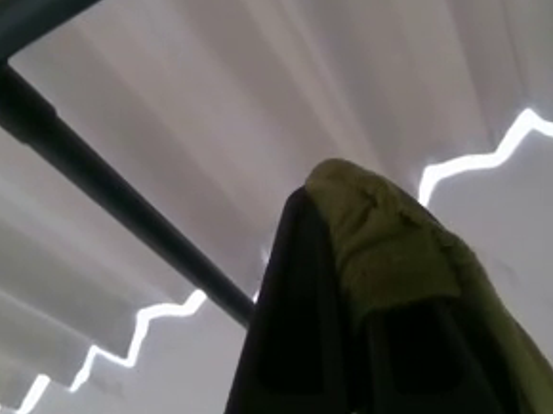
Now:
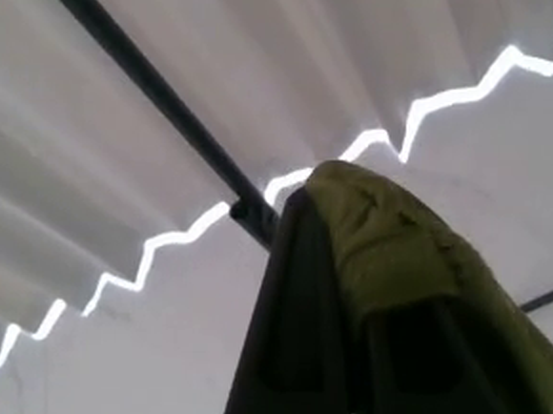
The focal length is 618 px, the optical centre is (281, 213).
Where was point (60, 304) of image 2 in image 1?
[44, 379]
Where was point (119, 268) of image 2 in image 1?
[108, 344]
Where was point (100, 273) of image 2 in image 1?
[88, 348]
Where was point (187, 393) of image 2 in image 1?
out of view
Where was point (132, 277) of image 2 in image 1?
[123, 352]
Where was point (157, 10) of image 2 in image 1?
[157, 81]
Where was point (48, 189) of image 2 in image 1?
[35, 264]
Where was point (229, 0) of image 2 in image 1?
[236, 71]
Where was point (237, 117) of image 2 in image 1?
[240, 186]
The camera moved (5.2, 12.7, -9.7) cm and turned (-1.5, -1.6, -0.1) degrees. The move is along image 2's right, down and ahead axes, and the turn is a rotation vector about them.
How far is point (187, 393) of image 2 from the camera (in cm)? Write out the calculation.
In image 1: out of view, so can't triangulate
Estimated depth ≈ 144.5 cm
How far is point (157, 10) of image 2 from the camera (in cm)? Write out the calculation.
In image 1: (157, 81)
Lens distortion: small
Corrected for the turn = (157, 81) rotated by (1.5, 1.6, 0.1) degrees = (174, 65)
Shift in y = 65 - 10 = 55 px
Pixels from centre = 65 - 213 = -148 px
Depth = (focal length × move down - pixels from centre × move ahead) / shift = (618 × 12.7 - (-148) × (-9.7)) / 55 = (7848.6 - 1435.6) / 55 = 6413 / 55 = 116.6 cm
